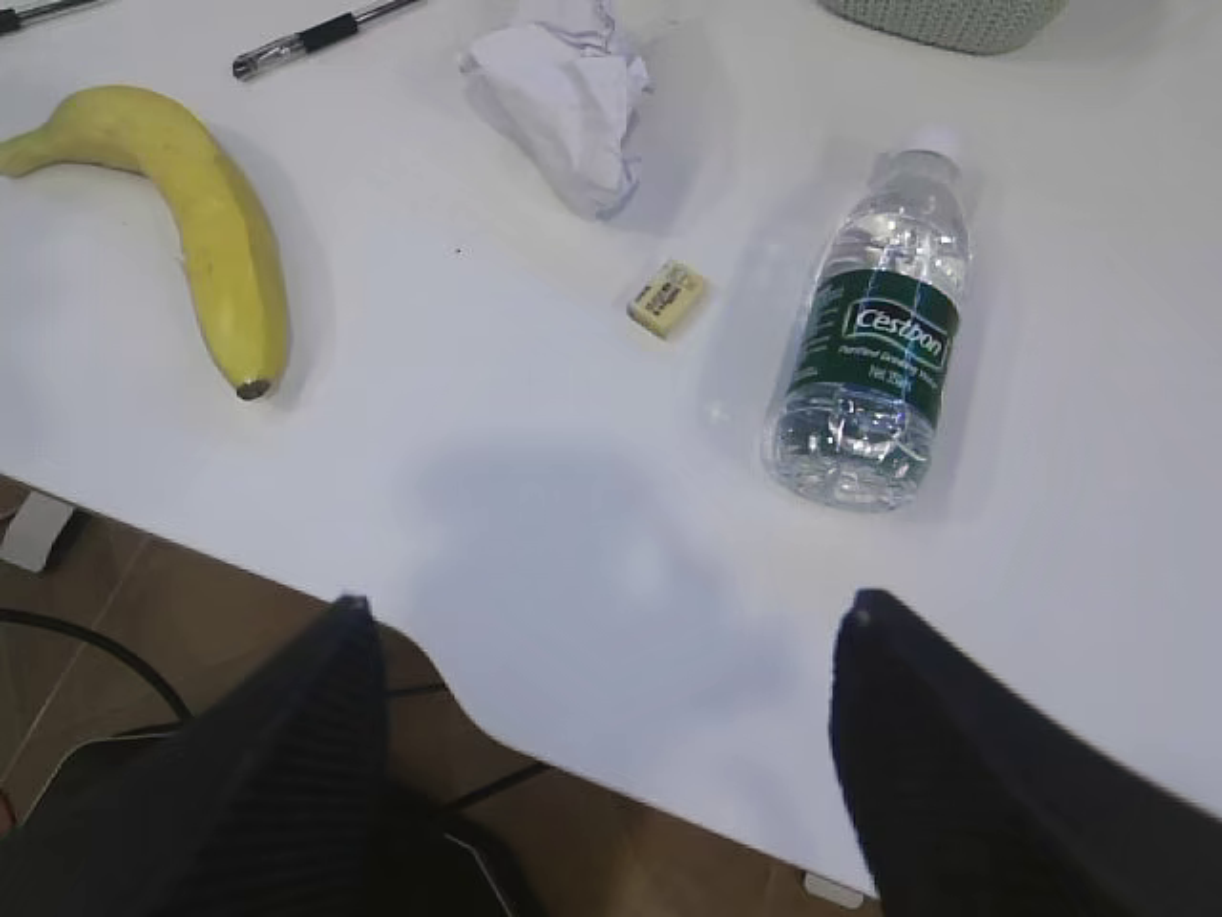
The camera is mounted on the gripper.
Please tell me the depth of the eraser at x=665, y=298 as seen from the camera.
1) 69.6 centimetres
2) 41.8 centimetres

2

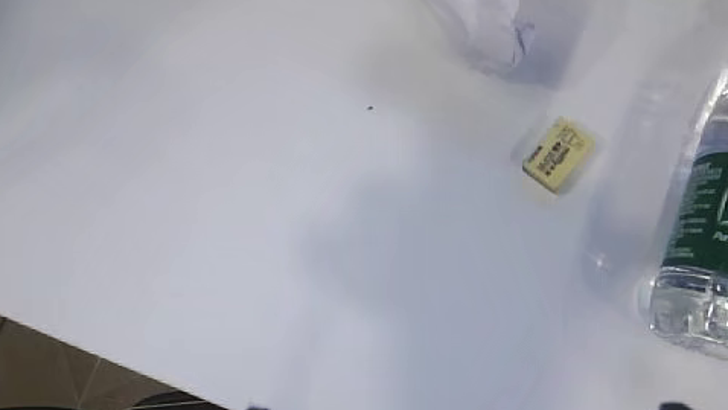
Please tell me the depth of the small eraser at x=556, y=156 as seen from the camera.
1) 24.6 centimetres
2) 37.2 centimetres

2

